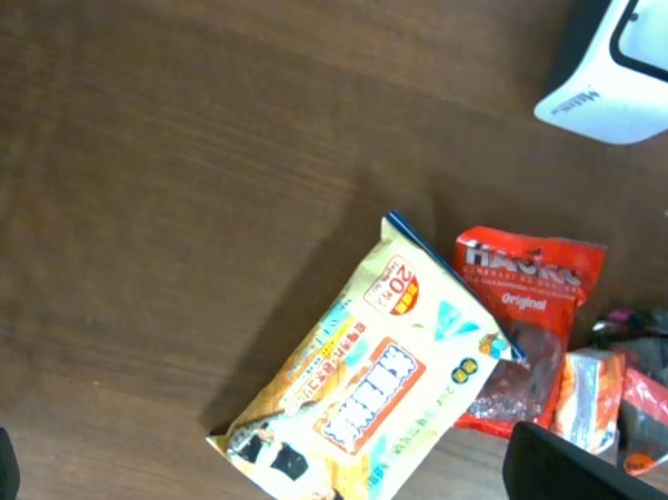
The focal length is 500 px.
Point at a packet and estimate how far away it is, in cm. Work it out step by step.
Position in the image: (340, 428)
Edges: (270, 493), (458, 279)
Apparent size = sqrt((458 - 270)^2 + (493 - 279)^2) = 285 px
Actual size ≈ 19.8 cm
Distance from the camera = focal length * actual size / apparent size = 500 * 19.8 / 285 = 34.7 cm
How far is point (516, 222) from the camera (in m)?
0.392
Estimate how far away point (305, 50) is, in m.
0.375
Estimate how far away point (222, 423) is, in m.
0.377
